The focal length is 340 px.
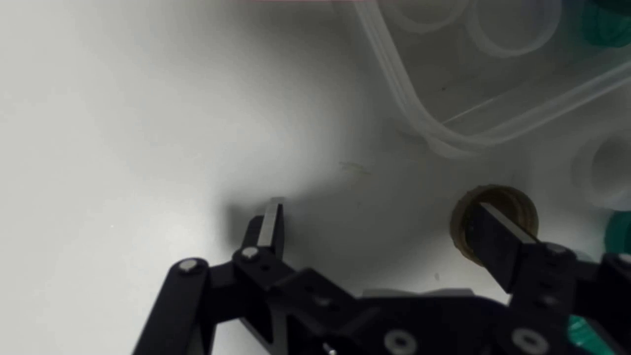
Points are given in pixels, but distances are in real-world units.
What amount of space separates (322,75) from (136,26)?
0.274 feet

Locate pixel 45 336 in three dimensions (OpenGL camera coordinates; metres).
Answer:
(-0.119, -0.072, -0.152)

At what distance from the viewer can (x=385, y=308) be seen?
8.6 cm

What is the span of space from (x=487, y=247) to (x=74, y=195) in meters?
0.180

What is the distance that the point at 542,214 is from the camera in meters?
0.171

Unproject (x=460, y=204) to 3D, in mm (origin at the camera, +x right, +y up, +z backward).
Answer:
(73, -14, -165)

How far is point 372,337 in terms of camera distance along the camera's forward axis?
0.071 m

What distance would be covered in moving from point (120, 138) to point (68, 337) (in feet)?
0.305

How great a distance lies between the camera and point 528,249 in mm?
117

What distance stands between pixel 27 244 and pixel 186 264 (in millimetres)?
93

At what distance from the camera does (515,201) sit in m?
0.166

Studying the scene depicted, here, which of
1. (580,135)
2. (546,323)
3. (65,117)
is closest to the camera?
(546,323)

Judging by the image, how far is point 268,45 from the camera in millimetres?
152

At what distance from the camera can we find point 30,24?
0.466 feet

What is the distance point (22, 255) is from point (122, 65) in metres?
0.094

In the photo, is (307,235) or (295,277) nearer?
(295,277)

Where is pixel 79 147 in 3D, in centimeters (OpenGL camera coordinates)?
(-10.1, 1.3, -14.7)

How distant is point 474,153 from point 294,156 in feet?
0.289

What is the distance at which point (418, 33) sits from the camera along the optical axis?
0.157m

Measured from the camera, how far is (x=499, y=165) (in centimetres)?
16.7

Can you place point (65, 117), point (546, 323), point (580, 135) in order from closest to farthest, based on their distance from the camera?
point (546, 323)
point (65, 117)
point (580, 135)

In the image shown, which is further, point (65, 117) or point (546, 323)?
point (65, 117)

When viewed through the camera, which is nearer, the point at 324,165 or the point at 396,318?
the point at 396,318
